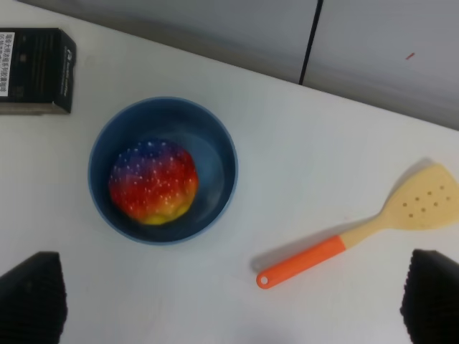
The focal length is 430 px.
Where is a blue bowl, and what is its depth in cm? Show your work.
Location: (177, 120)
Edges: (162, 97), (162, 243)
Apparent span = 243 − 97 = 146 px
Physical span ≈ 11.2 cm
Distance = focal length × physical span / apparent span = 430 × 11.2 / 146 = 33.0 cm
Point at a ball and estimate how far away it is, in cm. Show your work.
Location: (153, 183)
Edges: (115, 161), (192, 200)
Apparent span = √((192 − 115)² + (200 − 161)²) = 86 px
Physical span ≈ 7.0 cm
Distance = focal length × physical span / apparent span = 430 × 7.0 / 86 = 35.0 cm
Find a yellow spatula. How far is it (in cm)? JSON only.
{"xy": [424, 203], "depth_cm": 36.0}
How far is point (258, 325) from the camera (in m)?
0.356
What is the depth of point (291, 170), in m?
0.375
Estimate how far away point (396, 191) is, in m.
0.364
